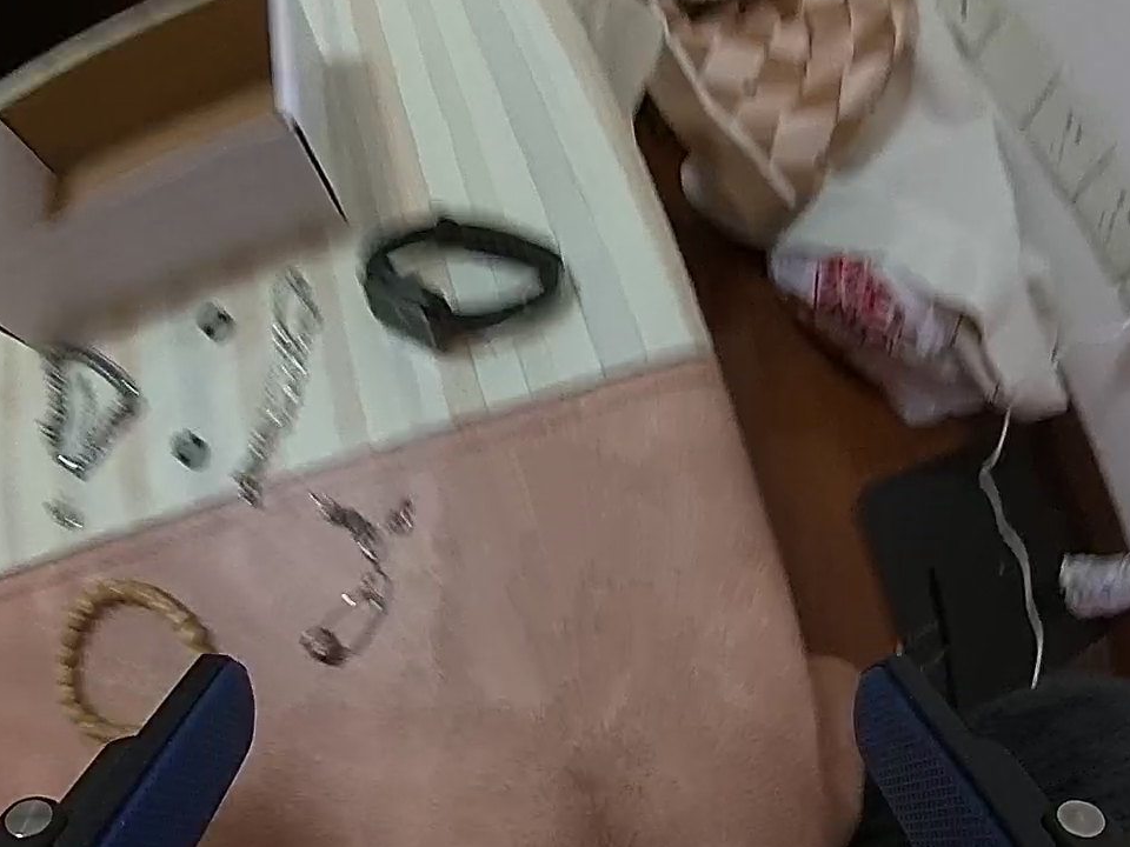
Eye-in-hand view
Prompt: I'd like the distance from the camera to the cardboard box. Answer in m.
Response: 0.232 metres

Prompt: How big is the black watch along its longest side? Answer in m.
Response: 0.074 metres

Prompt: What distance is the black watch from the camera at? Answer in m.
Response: 0.253 metres

